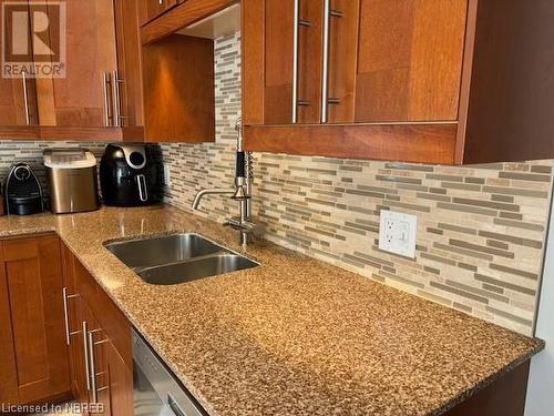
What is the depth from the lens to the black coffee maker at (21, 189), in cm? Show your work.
Edges: (22, 162), (22, 215)
Physical span across the view: about 25.6 cm
Apparent span = 215 - 162 = 53 px
Focal length: about 400 px
Depth = focal length * physical span / apparent span = 400 * 25.6 / 53 = 193.2 cm
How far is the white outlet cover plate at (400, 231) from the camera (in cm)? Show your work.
Edges: (397, 211), (397, 255)
Physical span across the view: about 11.1 cm
Apparent span = 255 - 211 = 44 px
Depth = focal length * physical span / apparent span = 400 * 11.1 / 44 = 100.9 cm
